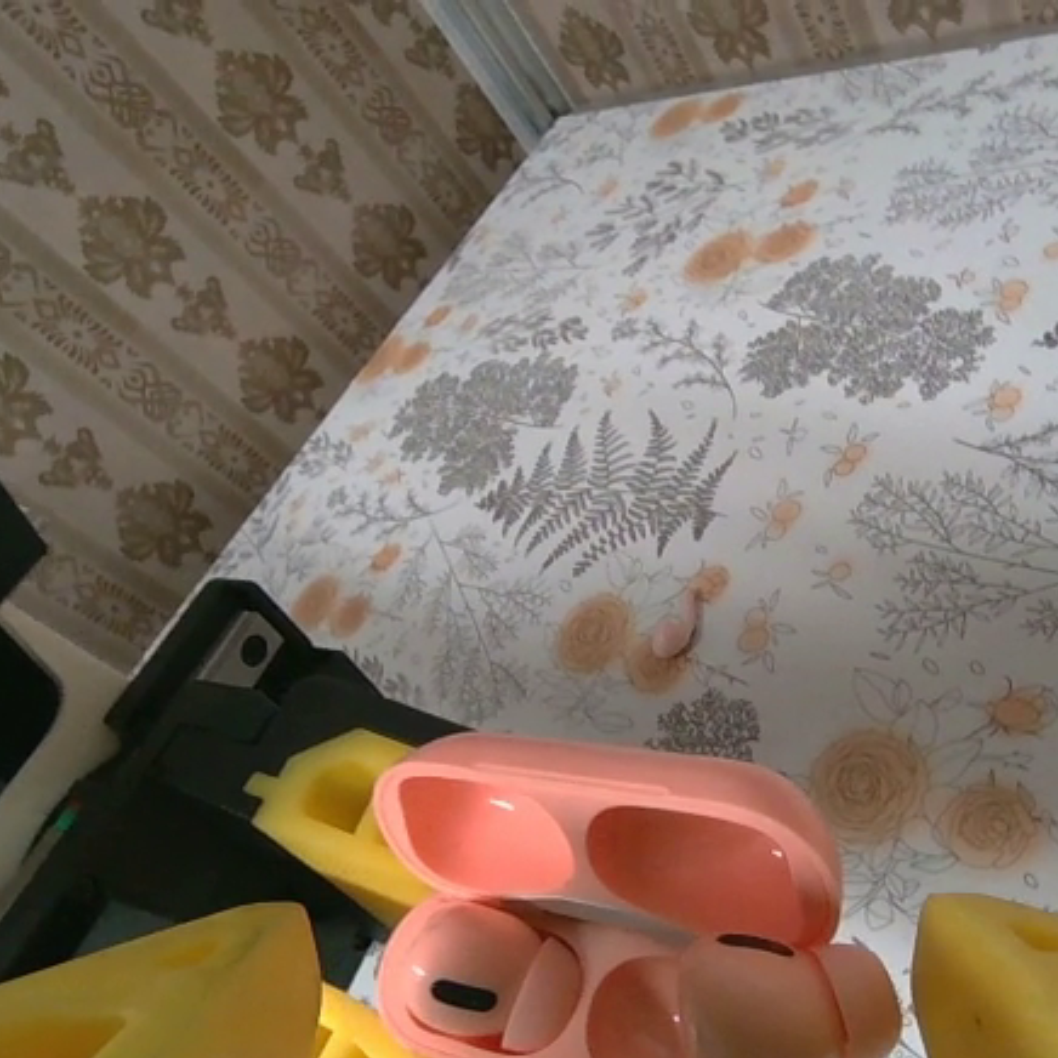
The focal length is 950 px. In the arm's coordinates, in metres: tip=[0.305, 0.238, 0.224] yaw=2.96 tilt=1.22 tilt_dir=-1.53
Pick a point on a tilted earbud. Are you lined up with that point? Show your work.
Tilted earbud: pixel (780, 1008)
Where the gripper would land if lowered straight down: (645, 960)
Gap right in the image ≈ 0.012 m
Gap up in the image ≈ -0.007 m
Image right, in the arm's axes = (cos(yaw), sin(yaw)) = (cos(2.96), sin(2.96)) = (-0.984, 0.181)
Image up, in the arm's axes = (-sin(yaw), cos(yaw)) = (-0.181, -0.984)
Move = gap right × image right + gap up × image up = 0.012 × (-0.984, 0.181) + (-0.007) × (-0.181, -0.984) = (-0.011, 0.009) m
Target = tip + move = (0.305, 0.238) + (-0.011, 0.009) = (0.294, 0.247) m
Distance to move = √((-0.011)² + 0.009²) = 0.014 m
Lined up (within 0.02 m)? 0.014 < 0.02, so yes
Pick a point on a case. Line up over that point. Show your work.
Case: pixel (598, 850)
Where the gripper would land if lowered straight down: (645, 960)
Gap right in the image ≈ -0.006 m
Gap up in the image ≈ 0.014 m
Image right, in the arm's axes = (cos(yaw), sin(yaw)) = (cos(2.96), sin(2.96)) = (-0.984, 0.181)
Image up, in the arm's axes = (-sin(yaw), cos(yaw)) = (-0.181, -0.984)
Move = gap right × image right + gap up × image up = -0.006 × (-0.984, 0.181) + 0.014 × (-0.181, -0.984) = (0.003, -0.015) m
Target = tip + move = (0.305, 0.238) + (0.003, -0.015) = (0.308, 0.223) m
Distance to move = √(0.003² + (-0.015)²) = 0.015 m
Lined up before moving (within 0.02 m)? 0.015 < 0.02, so yes
